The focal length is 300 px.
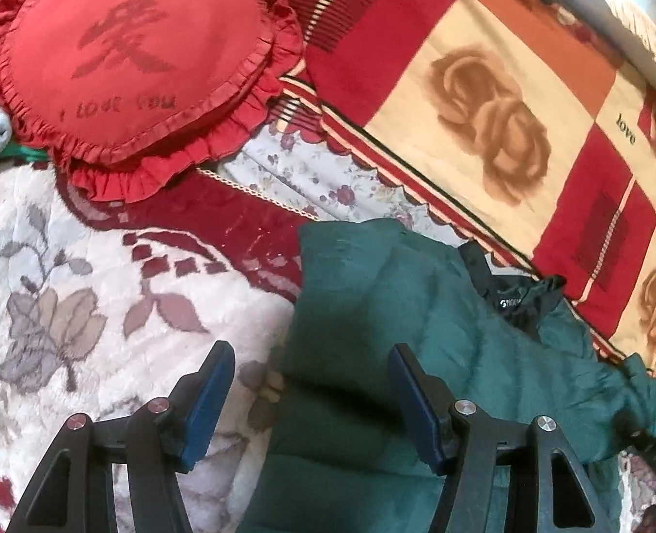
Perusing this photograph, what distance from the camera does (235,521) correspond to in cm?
12.3

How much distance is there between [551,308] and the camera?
12.67 inches

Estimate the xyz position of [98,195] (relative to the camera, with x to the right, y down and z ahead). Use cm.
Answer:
(-25.7, -8.3, 25.9)

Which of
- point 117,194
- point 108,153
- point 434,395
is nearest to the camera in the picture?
point 434,395

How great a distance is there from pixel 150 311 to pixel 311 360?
143 millimetres

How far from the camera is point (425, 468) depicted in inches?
5.95

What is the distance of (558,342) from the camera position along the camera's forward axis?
0.304 m

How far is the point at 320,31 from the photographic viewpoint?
0.915ft

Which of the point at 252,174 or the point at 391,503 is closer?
the point at 391,503

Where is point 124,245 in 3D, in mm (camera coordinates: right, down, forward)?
(-211, -24, 260)

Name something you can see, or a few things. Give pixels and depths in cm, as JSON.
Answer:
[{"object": "red heart-shaped frilled cushion", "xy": [130, 76], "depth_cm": 21.2}, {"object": "green puffer jacket", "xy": [363, 328], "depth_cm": 19.0}, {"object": "pale floral quilt", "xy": [72, 270], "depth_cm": 21.9}, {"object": "label", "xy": [508, 304], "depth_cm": 31.5}]

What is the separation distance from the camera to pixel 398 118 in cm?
31.4

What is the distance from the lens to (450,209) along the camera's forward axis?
1.092 ft

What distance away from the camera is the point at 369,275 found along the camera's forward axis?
0.729 ft

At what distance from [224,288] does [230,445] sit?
0.451 ft

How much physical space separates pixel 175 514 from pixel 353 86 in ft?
1.228

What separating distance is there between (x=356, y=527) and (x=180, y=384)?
0.426 feet

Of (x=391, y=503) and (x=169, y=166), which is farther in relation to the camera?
(x=169, y=166)
